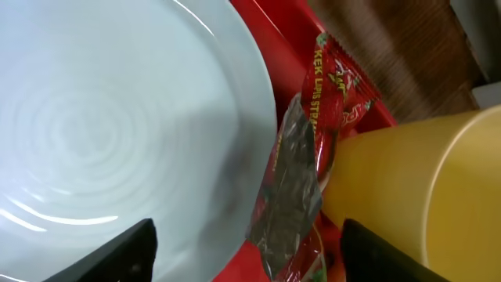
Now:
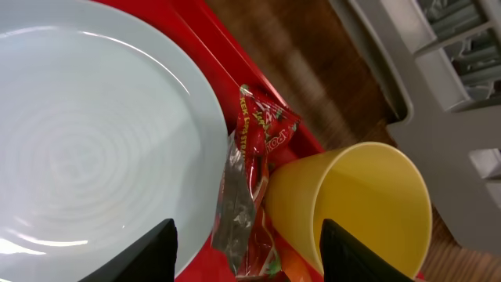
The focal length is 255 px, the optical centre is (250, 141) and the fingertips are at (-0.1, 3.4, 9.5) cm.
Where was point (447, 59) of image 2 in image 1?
out of view
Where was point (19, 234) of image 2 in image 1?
[22, 206]
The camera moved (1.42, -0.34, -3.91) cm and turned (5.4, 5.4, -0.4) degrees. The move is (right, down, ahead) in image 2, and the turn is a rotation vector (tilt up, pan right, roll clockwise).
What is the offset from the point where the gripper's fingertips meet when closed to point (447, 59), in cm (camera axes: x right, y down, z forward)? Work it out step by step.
Match in image 1: out of view, so can't triangulate
Depth by eye ≈ 17.3 cm
Right of the camera = (x - centre x) × depth / focal length = (447 - 250) × 17.3 / 255 = 13.4 cm
Down from the camera = (y - centre y) × depth / focal length = (59 - 141) × 17.3 / 255 = -5.6 cm
Offset = (right, down, depth) - fingertips = (13.4, -5.6, 17.3) - (-0.1, 3.4, 9.5) = (13.5, -9.0, 7.8) cm
Between the fingers? no
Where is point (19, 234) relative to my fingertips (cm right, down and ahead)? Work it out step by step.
Match in image 1: (22, 206)
Lens distortion: small
Without the rotation = (22, 206) rotated by (-5.4, -5.4, 0.4) degrees = (-34, 238)
Disparity in x = -34 - 19 = -53 px
Pixels from centre = -34 - 250 = -284 px
Depth = (focal length × move right - pixels from centre × move ahead) / disparity = (255 × 1.42 - (-284) × (-3.91)) / (-53) = (362.1 - 1110.44) / (-53) = -748.34 / (-53) = 14.1 cm
Right of the camera ≈ -13.0 cm
Down from the camera ≈ 5.2 cm
Offset = (right, down, depth) - fingertips = (-13.0, 5.2, 14.1) - (-0.1, 3.4, 9.5) = (-12.9, 1.8, 4.6) cm
Between the fingers? no
